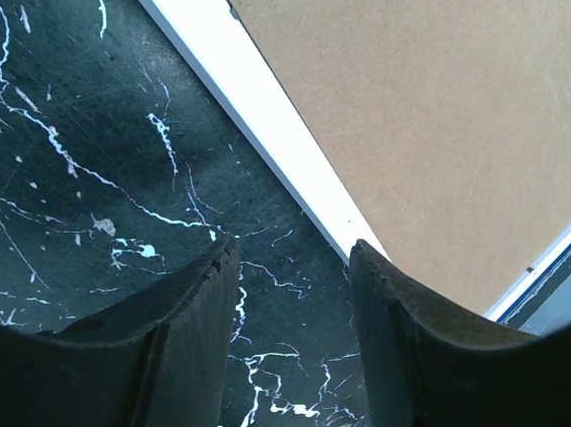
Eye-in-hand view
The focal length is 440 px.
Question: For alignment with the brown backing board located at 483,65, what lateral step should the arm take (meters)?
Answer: 0.092 to the right

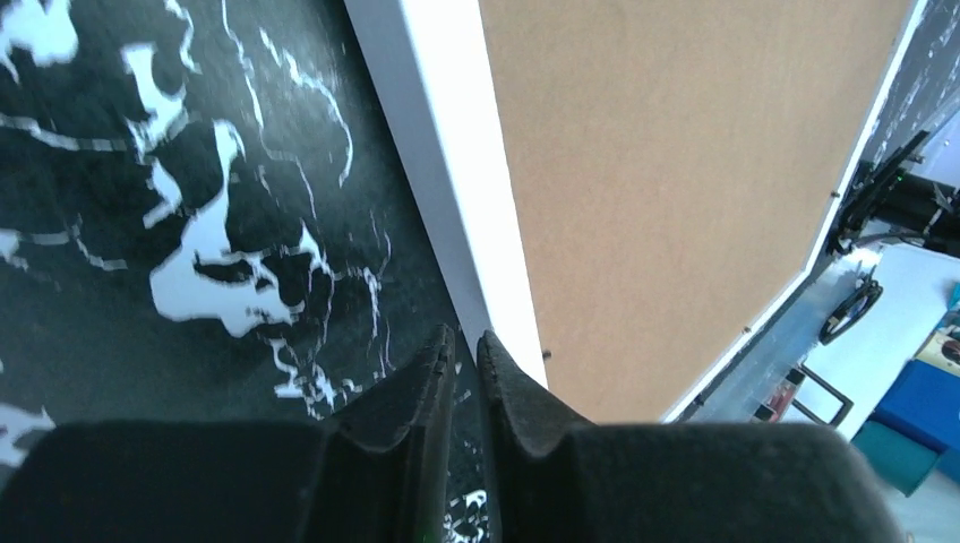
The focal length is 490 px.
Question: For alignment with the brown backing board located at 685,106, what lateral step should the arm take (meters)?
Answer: 0.082 to the right

